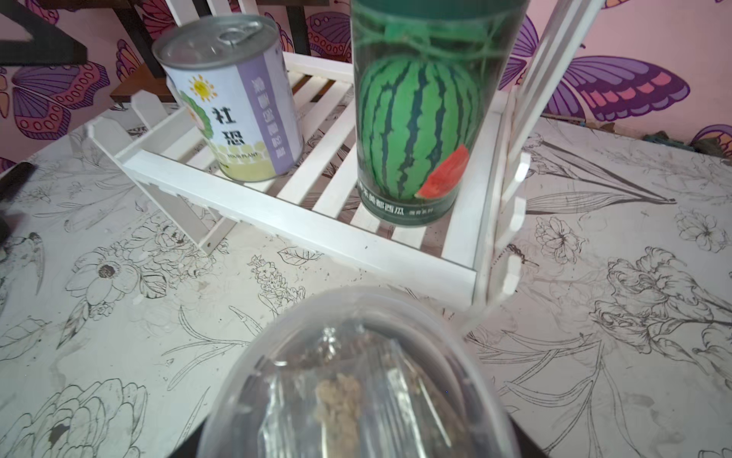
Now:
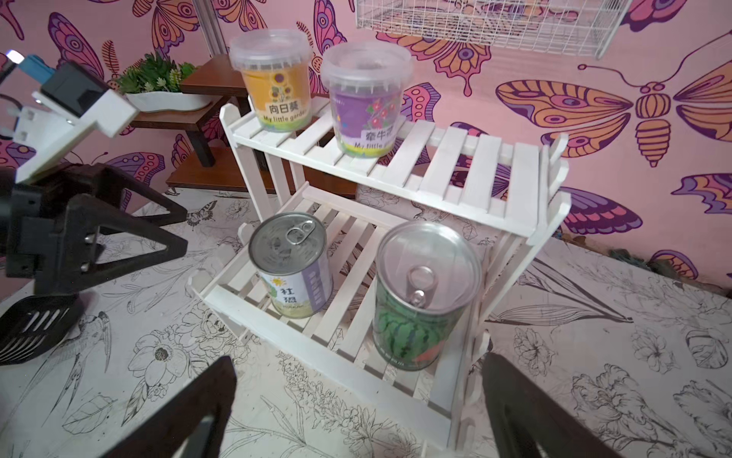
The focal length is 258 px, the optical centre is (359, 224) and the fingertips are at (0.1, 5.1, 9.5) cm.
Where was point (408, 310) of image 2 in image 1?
[408, 18]
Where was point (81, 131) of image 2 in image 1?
out of view
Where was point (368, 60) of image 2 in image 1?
out of view
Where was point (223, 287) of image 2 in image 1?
[153, 153]
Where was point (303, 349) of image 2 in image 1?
[260, 208]
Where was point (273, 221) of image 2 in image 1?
[199, 27]
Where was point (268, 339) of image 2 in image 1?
[212, 202]
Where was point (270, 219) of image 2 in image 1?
[193, 26]
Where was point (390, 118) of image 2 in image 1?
out of view
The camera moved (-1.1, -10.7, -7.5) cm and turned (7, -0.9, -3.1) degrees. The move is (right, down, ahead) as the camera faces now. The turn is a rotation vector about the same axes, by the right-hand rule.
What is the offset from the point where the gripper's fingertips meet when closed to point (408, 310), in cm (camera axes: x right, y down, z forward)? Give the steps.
Same point in image 1: (408, 18)
Lens distortion: small
Without the rotation = (408, 18) rotated by (-7, 0.9, 3.1) degrees = (417, 67)
Disparity in y = 67 - 310 = -243 px
Pixels from centre = 67 - 224 = -157 px
Depth = (focal length * move down - pixels from centre * move ahead) / disparity = (258 * (-10.7) - (-157) * (-7.5)) / (-243) = (-2760.6 - 1177.5) / (-243) = -3938.1 / (-243) = 16.2 cm
Right of the camera ~ 3.0 cm
Down from the camera ~ 5.0 cm
Offset = (right, down, depth) - fingertips = (3.0, 5.0, 16.2) - (0.1, 5.1, 9.5) = (2.9, -0.1, 6.7) cm
Would closing now pinch that exact spot? no
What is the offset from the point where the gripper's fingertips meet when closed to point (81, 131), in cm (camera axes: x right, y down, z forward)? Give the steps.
Same point in image 1: out of view, so can't triangulate
Depth ~ 19.8 cm
Right of the camera ~ -21.4 cm
Down from the camera ~ -6.6 cm
Offset = (right, down, depth) - fingertips = (-21.4, -6.6, 19.8) - (0.1, 5.1, 9.5) = (-21.5, -11.7, 10.3) cm
Would closing now pinch that exact spot? no
